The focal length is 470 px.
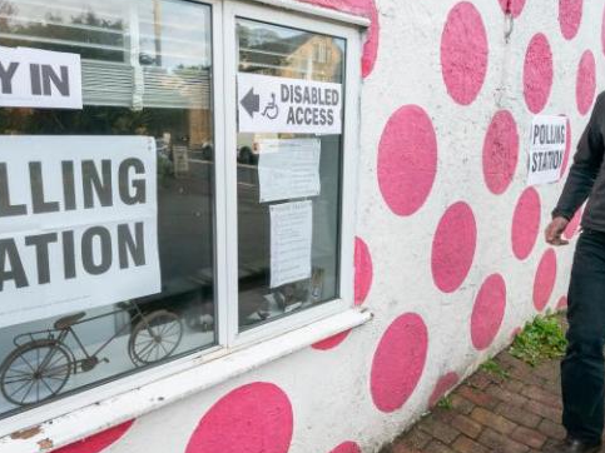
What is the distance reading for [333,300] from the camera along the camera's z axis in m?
2.28

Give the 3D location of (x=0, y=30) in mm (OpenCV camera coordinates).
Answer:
(-805, -522, 1111)

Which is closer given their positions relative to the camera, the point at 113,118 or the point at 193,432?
the point at 113,118

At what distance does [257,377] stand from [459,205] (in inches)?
67.2

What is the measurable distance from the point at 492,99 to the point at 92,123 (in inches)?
102

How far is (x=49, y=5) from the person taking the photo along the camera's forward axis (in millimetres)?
1194

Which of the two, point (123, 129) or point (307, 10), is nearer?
point (123, 129)

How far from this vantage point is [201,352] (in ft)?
5.76

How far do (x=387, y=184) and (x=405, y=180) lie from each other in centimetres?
16

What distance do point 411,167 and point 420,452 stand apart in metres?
1.58

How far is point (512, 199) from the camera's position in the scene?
11.8 ft

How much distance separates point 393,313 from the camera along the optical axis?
2.63 m

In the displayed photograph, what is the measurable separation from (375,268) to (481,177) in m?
1.18

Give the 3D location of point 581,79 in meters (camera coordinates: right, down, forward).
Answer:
(2.28, -1.25, 4.28)

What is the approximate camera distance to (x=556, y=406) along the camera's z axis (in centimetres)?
329

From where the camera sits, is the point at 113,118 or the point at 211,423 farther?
the point at 211,423

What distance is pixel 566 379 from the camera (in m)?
2.70

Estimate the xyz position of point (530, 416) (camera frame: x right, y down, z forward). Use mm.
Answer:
(1346, 1148, 3175)

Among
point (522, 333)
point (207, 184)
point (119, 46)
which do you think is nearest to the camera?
point (119, 46)

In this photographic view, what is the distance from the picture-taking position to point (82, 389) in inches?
56.8

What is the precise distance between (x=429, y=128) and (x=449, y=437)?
1.77m

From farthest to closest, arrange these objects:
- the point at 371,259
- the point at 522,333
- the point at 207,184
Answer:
the point at 522,333, the point at 371,259, the point at 207,184

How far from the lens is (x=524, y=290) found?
13.4 feet
